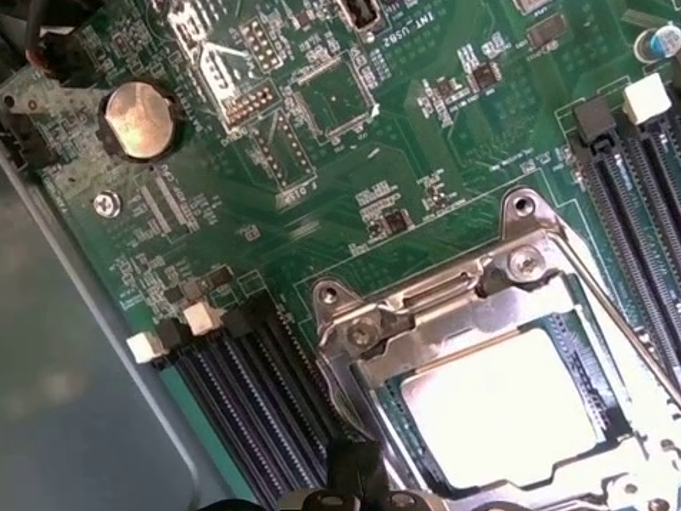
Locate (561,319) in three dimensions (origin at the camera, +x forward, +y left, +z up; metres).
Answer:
(0.147, -0.057, -0.017)

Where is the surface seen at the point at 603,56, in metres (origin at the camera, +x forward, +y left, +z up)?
(0.134, -0.060, 0.046)

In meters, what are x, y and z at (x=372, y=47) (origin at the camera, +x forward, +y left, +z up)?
(0.142, -0.008, 0.051)

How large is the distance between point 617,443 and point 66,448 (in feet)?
0.471

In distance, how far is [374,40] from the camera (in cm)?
14.1

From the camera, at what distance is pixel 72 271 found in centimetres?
16.5

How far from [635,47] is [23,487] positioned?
0.560 ft

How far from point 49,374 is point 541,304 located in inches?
5.03

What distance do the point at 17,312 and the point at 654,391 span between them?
0.168 metres

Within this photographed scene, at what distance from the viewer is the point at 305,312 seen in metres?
0.163

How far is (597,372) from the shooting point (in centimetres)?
14.9

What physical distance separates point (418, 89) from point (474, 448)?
3.84 inches

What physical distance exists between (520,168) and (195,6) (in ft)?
0.303

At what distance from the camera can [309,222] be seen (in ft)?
0.510

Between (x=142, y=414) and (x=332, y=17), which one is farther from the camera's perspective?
(x=142, y=414)

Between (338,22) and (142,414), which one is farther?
(142,414)

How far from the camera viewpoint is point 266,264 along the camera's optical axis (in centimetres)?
16.1

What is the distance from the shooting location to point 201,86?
0.151 metres

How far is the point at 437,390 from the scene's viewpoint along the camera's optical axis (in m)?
0.153

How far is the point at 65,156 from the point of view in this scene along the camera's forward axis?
6.39 inches

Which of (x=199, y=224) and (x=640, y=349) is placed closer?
(x=640, y=349)
